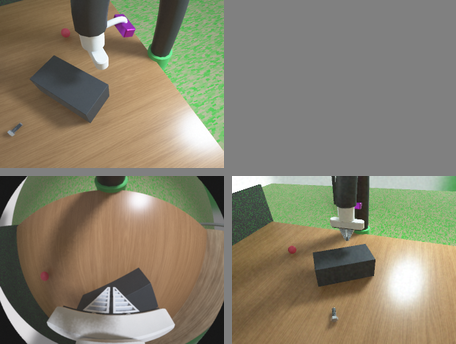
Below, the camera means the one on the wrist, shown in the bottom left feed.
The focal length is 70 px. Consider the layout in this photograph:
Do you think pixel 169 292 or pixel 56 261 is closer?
pixel 56 261

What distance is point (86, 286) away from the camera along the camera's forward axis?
0.724 feet

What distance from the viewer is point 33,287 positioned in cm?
25.1

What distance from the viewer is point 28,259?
196mm

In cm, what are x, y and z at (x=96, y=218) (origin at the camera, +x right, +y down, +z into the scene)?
(-3.9, -10.4, 16.1)

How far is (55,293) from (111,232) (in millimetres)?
351

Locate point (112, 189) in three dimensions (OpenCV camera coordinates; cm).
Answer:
(0.2, -17.2, 12.2)

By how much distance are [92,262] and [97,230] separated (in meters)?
0.08

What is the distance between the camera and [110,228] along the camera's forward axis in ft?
0.56

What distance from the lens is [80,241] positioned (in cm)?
17.9

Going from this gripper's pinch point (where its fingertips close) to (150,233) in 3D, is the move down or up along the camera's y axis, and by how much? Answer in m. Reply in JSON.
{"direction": "up", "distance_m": 0.119}

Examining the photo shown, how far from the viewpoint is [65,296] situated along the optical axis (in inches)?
9.56

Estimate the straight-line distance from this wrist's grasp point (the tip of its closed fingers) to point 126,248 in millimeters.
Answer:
109

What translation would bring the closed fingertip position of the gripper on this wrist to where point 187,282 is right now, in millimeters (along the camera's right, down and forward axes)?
(394, 67, 106)

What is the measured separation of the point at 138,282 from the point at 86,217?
0.655 ft

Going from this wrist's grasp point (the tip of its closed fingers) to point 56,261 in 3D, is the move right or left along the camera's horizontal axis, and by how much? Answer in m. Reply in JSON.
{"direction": "left", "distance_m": 0.182}

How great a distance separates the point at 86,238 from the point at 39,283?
35.9 centimetres

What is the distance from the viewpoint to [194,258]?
7.38 inches

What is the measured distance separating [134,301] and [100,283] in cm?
11.5

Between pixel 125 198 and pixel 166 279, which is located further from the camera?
pixel 166 279

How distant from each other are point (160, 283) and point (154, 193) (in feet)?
4.58

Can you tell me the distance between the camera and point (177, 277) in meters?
0.21

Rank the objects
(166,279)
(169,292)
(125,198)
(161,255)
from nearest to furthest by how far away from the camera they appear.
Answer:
1. (125,198)
2. (161,255)
3. (166,279)
4. (169,292)

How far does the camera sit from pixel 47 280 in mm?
223

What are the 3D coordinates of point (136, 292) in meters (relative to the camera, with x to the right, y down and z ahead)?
(0.048, 0.064, 0.129)

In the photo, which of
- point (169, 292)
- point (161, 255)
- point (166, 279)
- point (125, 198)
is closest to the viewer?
point (125, 198)
